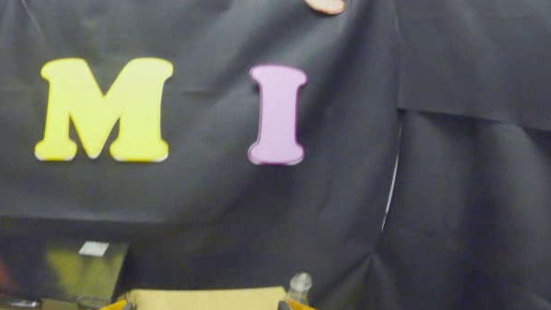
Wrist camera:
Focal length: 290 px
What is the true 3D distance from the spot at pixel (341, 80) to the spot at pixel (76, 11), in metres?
Approximately 0.806 m.
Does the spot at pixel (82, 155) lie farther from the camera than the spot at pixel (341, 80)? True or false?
False
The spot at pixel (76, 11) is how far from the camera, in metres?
Approximately 0.580 m.
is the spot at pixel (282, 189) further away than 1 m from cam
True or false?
False
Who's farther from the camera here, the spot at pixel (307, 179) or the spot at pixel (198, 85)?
The spot at pixel (307, 179) is deeper.
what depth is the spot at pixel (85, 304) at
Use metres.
It's roughly 0.299 m from the lens.
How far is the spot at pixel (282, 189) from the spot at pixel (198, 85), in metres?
Close to 0.400 m.
